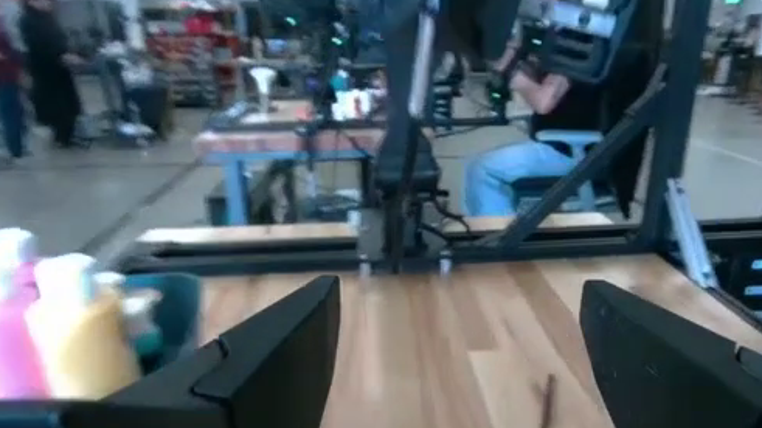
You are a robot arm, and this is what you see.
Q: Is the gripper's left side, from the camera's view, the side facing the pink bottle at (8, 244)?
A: Yes
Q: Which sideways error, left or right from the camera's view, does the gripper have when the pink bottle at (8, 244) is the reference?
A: Right
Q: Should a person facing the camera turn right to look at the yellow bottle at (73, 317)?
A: Yes
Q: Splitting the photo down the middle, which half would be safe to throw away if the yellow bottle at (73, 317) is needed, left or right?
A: Right
